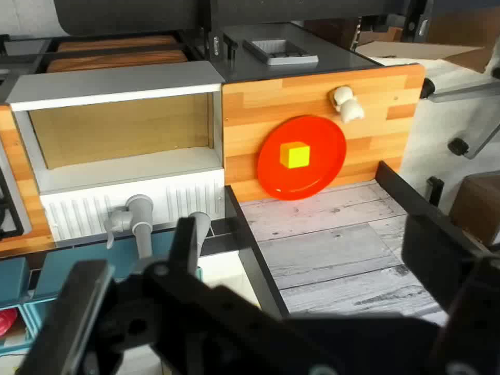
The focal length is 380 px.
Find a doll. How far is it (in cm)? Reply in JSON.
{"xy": [349, 105], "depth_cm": 71.6}
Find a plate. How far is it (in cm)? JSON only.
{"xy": [304, 184], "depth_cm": 80.0}
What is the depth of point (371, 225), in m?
0.75
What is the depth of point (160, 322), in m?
0.10
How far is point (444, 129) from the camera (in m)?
1.46
